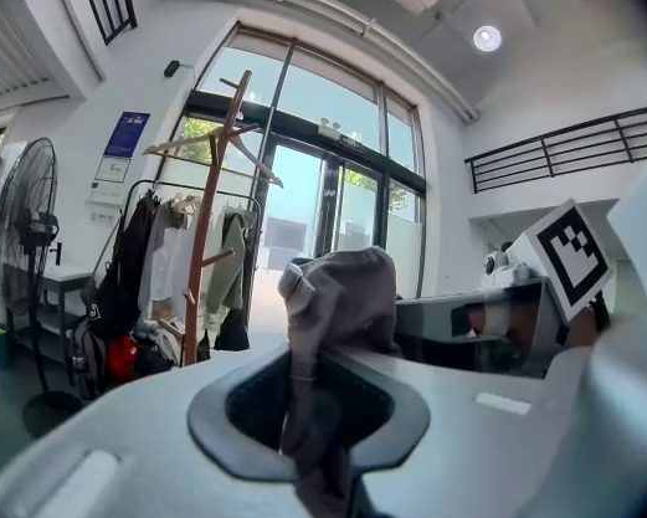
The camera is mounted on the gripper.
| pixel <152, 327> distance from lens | 1.21 meters. |
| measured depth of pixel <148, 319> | 1.30 meters. |
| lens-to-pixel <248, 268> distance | 1.34 meters. |
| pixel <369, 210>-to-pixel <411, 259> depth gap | 0.38 meters. |
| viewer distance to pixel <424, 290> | 2.74 meters. |
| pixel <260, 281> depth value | 1.68 meters. |
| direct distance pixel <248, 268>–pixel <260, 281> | 0.37 meters. |
